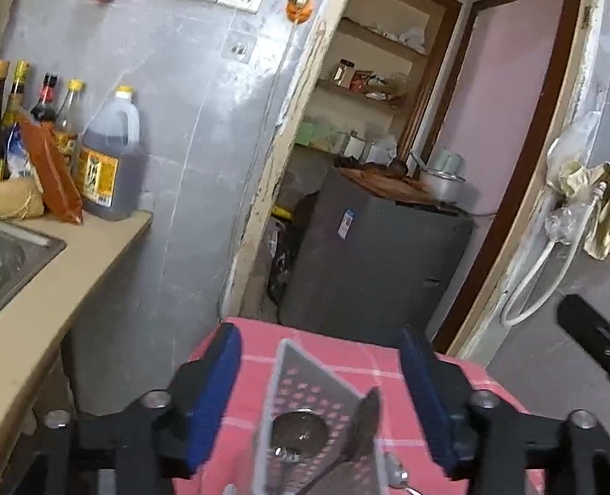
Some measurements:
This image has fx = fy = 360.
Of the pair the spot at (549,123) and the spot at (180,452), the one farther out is the spot at (549,123).
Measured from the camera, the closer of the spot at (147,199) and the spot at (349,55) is the spot at (147,199).
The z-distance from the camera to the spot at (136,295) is 78 cm.
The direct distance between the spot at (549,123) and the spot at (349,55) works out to 140 cm.
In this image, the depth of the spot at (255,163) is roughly 71 cm.
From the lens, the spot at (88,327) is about 80 cm away.
